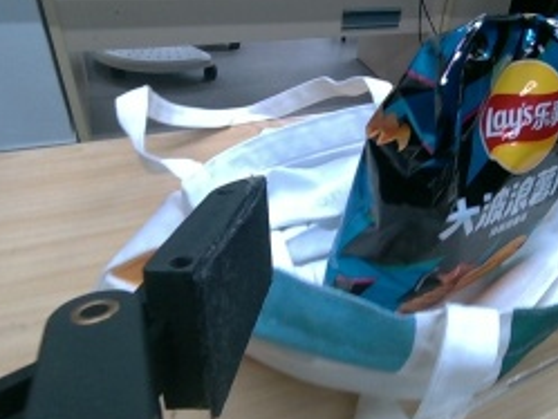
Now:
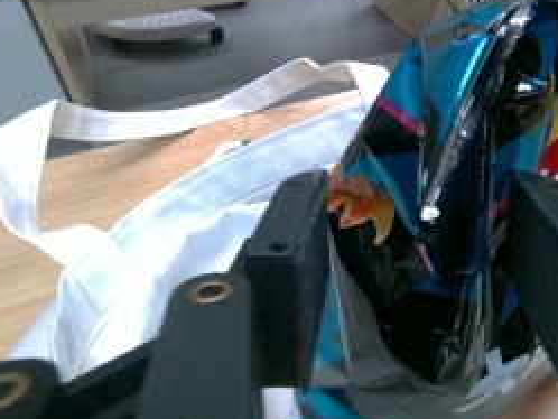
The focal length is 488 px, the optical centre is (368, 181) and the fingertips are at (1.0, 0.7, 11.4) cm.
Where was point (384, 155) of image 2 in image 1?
[410, 96]
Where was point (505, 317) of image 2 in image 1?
[467, 182]
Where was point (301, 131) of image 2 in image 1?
[329, 119]
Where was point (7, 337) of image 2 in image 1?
[104, 249]
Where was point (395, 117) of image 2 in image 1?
[416, 80]
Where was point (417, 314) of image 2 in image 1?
[422, 178]
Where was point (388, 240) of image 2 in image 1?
[407, 148]
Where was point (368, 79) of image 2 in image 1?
[377, 88]
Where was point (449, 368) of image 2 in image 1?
[437, 198]
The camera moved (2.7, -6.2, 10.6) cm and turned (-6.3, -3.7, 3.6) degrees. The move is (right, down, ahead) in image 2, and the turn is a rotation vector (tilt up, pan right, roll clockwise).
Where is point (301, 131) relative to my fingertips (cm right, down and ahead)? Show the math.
Same point in image 1: (329, 119)
Lens distortion: small
Corrected for the turn = (329, 119) rotated by (6.3, 3.7, -3.6) degrees = (355, 65)
Parallax in y = 65 - 131 = -66 px
Pixels from centre = 65 - 181 = -116 px
Depth = (focal length * move down - pixels from centre * move ahead) / parallax = (488 * (-6.2) - (-116) * 10.6) / (-66) = (-3025.6 - (-1229.6)) / (-66) = -1796 / (-66) = 27.2 cm
Right of the camera = (x - centre x) * depth / focal length = (301 - 368) * 27.2 / 488 = -3.7 cm
Down from the camera = (y - centre y) * depth / focal length = (131 - 181) * 27.2 / 488 = -2.8 cm
Offset = (right, down, depth) - fingertips = (-3.7, -2.8, 27.2) - (1.0, 0.7, 11.4) = (-4.7, -3.5, 15.8) cm
Between the fingers? no
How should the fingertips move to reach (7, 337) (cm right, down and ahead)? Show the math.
Same point in image 1: (104, 249)
Lens distortion: small
Corrected for the turn = (104, 249) rotated by (6.3, 3.7, -3.6) degrees = (149, 208)
Parallax in x = 149 - 7 = 142 px
Pixels from centre = 149 - 368 = -219 px
Depth = (focal length * move right - pixels from centre * move ahead) / parallax = (488 * 2.7 - (-219) * 10.6) / 142 = (1317.6 - (-2321.4)) / 142 = 3639 / 142 = 25.6 cm
Right of the camera ≈ -19.1 cm
Down from the camera ≈ 8.2 cm
Offset = (right, down, depth) - fingertips = (-19.1, 8.2, 25.6) - (1.0, 0.7, 11.4) = (-20.1, 7.5, 14.2) cm
Between the fingers? no
